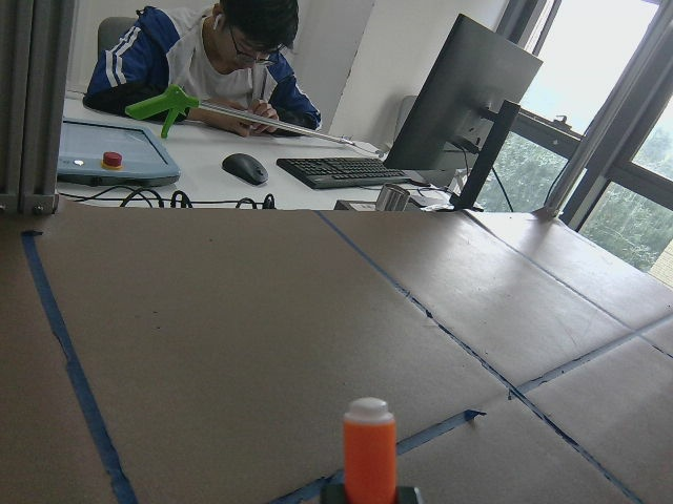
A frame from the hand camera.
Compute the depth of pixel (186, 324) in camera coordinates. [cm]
43.9 cm

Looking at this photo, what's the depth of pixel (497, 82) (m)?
1.121 m

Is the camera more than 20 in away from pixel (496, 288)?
Yep

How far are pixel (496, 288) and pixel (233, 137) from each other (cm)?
81.4 cm

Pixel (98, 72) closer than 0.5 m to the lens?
Nope

